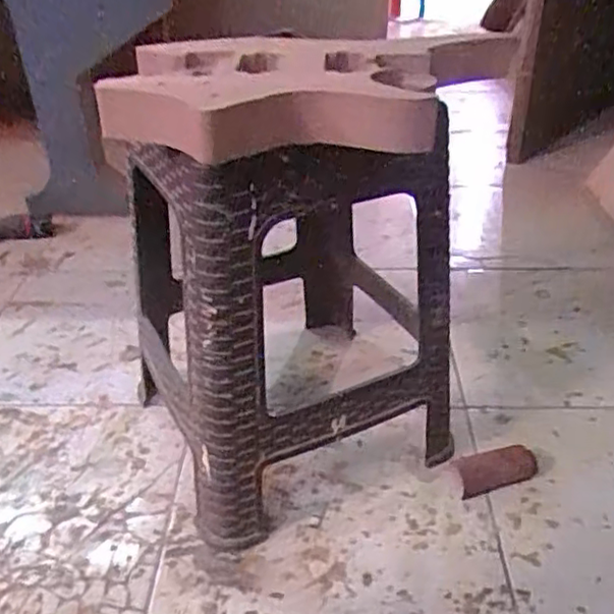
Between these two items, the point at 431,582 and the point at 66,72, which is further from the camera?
the point at 66,72

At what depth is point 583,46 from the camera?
1533mm

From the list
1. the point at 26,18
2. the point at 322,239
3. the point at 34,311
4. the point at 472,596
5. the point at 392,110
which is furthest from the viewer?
the point at 26,18

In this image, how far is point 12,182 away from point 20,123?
0.148 metres

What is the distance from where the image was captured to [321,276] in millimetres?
1094

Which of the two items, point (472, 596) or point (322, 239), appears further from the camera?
point (322, 239)

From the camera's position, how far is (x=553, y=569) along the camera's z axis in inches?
29.69

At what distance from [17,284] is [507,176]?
1085mm

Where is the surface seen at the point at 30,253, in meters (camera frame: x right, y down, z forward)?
(-0.568, -0.111, 1.377)

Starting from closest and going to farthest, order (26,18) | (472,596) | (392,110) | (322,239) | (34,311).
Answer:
(392,110) < (472,596) < (322,239) < (34,311) < (26,18)

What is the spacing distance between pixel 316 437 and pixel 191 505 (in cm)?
19.9

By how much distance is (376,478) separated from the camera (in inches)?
34.29

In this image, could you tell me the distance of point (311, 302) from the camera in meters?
1.143

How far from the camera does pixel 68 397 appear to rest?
101.5cm

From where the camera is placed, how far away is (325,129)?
0.558 metres

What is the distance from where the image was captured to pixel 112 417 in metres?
0.967

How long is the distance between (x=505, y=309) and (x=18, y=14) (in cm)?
112.0

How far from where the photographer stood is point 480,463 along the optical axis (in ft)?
2.865

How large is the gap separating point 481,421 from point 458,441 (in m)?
0.073

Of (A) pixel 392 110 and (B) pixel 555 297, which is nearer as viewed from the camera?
(A) pixel 392 110

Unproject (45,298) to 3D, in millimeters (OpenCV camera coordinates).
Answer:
(-477, -15, 1224)

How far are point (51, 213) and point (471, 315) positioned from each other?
0.971 m

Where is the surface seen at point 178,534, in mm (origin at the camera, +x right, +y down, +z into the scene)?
(-153, 271, 795)
